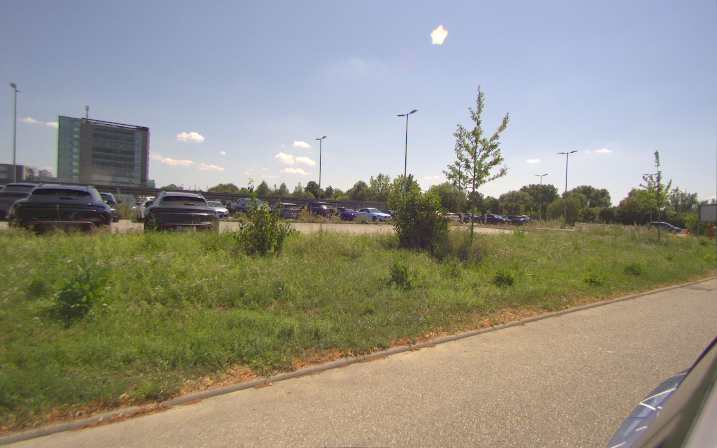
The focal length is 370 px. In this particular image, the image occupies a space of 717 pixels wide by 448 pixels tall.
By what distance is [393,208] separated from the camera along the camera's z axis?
1088cm

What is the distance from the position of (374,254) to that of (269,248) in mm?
2499

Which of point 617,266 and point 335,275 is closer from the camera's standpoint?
point 335,275

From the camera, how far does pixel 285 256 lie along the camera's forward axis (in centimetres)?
819

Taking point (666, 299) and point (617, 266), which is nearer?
point (666, 299)

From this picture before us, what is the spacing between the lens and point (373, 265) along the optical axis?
24.9ft

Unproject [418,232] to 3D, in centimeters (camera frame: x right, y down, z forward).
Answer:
(185, 33, 1056)

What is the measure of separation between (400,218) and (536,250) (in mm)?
4164

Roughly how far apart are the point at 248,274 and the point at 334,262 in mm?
2791

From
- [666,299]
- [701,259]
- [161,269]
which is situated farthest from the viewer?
[701,259]

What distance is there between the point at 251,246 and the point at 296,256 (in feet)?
3.33

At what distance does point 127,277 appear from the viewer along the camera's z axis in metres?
5.69

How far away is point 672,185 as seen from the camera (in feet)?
59.8

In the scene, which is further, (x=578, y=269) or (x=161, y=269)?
(x=578, y=269)

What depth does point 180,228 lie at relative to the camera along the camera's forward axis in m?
9.85

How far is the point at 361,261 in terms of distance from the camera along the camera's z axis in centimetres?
839

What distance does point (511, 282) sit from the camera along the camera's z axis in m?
7.55

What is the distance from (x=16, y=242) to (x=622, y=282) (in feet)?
42.2

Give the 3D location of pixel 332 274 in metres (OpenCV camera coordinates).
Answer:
(-0.38, 0.95, 6.59)

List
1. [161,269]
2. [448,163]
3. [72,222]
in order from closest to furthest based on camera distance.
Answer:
[161,269], [72,222], [448,163]

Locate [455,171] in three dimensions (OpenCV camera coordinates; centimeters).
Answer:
(304, -139, 1104)

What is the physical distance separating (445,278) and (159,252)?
18.4 feet

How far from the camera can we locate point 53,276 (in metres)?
5.07
